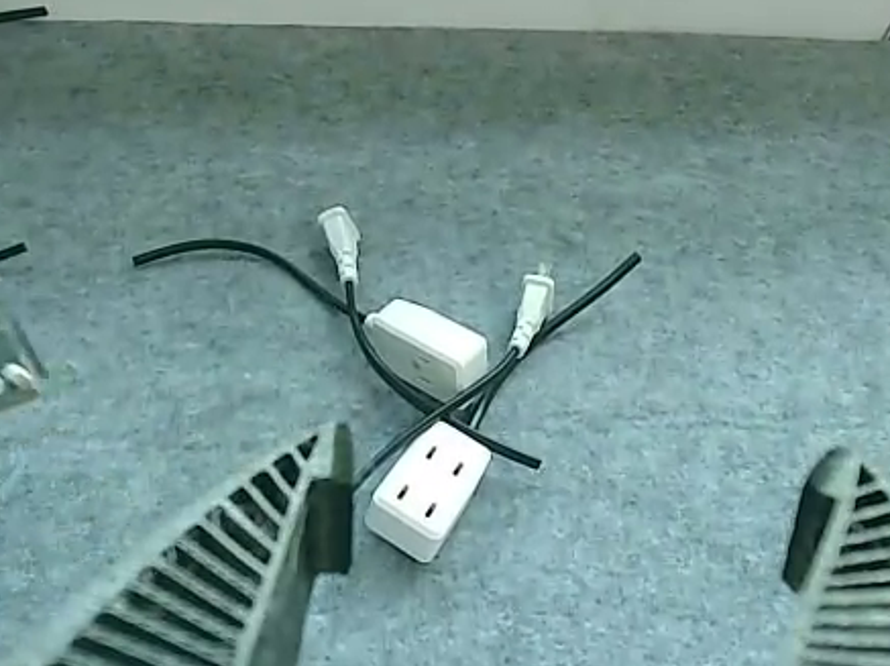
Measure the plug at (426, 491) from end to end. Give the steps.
True size ≈ 4.5 cm
Opposite edges: (393, 542), (463, 437)
Size in pixels = √((463 - 393)² + (542 - 437)²) = 126 px
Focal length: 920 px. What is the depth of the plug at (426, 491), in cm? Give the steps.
Distance from the camera = focal length × true size / size in pixels = 920 × 4.5 / 126 = 32.9 cm
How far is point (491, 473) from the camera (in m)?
0.353
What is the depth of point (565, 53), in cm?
53.3
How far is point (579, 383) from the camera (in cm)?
38.2
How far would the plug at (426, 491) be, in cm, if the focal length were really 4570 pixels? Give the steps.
Distance from the camera = focal length × true size / size in pixels = 4570 × 4.5 / 126 = 163.2 cm
